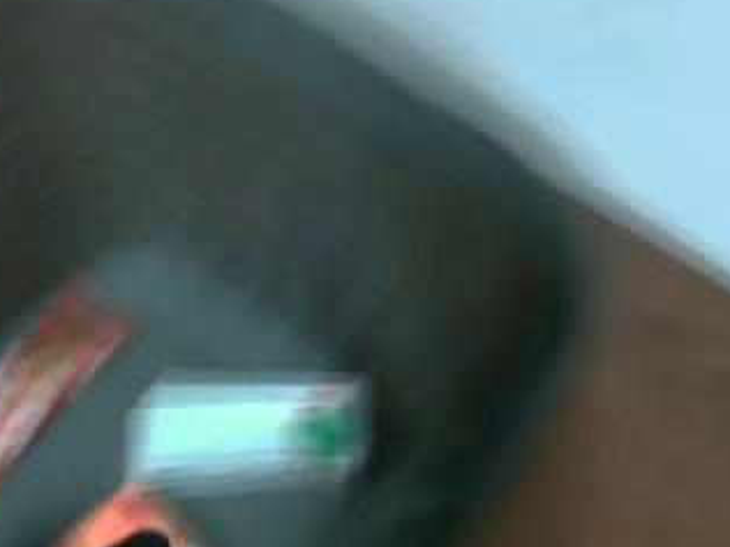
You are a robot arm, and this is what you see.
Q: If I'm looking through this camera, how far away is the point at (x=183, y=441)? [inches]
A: I'd estimate 18.3 in.
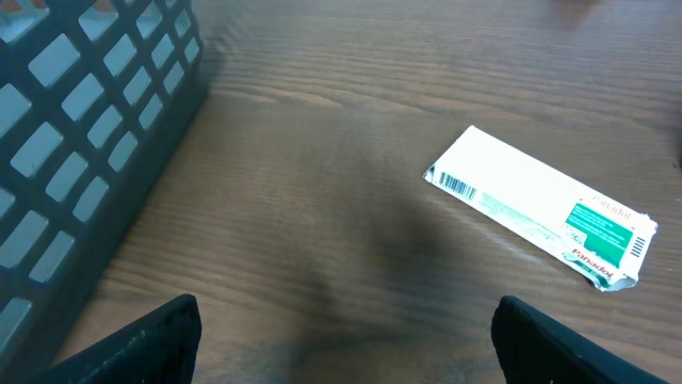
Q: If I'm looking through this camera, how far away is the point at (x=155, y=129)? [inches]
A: I'd estimate 9.6 in.
